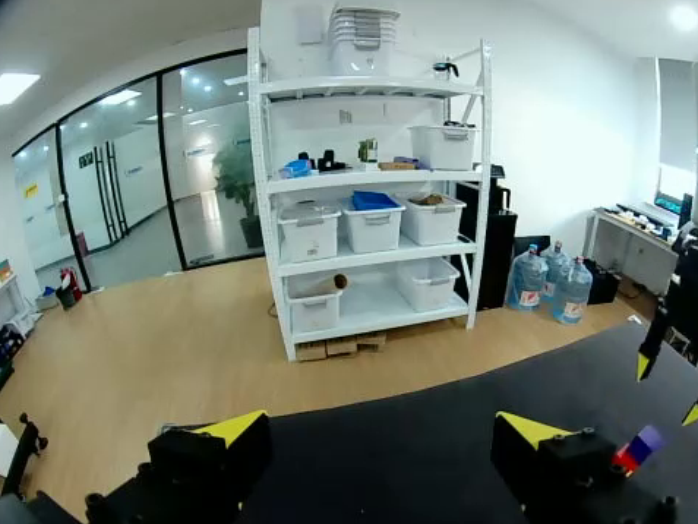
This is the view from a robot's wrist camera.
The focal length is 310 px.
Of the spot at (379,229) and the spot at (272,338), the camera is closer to the spot at (379,229).
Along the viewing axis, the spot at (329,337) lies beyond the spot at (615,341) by one hundred eighteen centimetres.
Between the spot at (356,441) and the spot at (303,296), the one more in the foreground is the spot at (356,441).
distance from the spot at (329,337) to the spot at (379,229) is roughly sixty-eight centimetres
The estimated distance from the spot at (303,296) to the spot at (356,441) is one hundred eighteen centimetres.
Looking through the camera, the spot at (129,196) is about two hundred fifty-two centimetres away.
